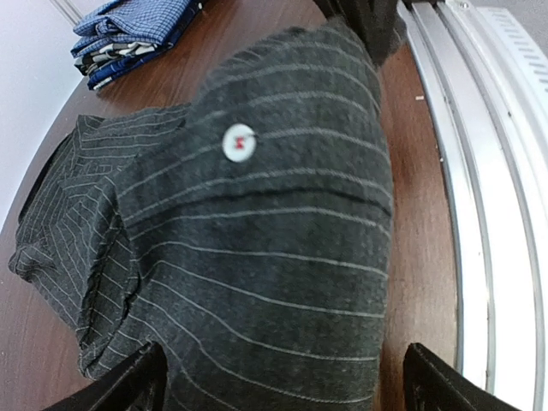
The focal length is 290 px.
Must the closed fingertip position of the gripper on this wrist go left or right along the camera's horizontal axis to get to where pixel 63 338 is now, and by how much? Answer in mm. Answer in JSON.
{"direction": "left", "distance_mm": 205}

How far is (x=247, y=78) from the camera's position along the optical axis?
0.088 m

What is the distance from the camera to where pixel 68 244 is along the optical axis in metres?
0.250

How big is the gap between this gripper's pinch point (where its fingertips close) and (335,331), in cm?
2.8

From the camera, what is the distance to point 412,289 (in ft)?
0.434

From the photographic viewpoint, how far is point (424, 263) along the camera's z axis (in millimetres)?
136

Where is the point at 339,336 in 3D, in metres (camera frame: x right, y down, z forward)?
(0.017, 0.036, 0.078)

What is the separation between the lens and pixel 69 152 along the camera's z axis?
13.72 inches

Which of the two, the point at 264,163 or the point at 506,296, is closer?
the point at 264,163

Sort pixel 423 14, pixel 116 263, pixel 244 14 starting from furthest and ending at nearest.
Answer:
pixel 244 14 → pixel 423 14 → pixel 116 263

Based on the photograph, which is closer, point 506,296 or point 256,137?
point 256,137

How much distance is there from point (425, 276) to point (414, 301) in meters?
0.014

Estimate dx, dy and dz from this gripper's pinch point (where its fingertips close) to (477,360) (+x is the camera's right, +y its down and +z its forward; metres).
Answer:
(0.093, 0.017, 0.011)

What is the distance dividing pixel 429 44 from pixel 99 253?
33.0 cm

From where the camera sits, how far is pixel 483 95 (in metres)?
0.163

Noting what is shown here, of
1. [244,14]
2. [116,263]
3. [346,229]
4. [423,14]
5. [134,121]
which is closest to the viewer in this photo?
[346,229]

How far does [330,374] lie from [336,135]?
0.230ft

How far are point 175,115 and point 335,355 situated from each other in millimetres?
261

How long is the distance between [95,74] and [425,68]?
53.1 centimetres

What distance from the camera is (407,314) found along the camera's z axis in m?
0.128

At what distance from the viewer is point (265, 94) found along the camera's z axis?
8.4 centimetres

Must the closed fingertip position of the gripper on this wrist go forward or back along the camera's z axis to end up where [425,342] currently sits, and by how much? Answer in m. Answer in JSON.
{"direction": "forward", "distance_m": 0.025}

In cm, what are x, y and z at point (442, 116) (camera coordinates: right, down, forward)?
(11.0, -6.6, 16.8)

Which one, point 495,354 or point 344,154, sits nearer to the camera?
point 344,154

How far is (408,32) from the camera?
0.219 meters

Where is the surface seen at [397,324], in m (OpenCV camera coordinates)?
(0.057, 0.055, 0.127)

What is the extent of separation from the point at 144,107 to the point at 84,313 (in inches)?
9.94
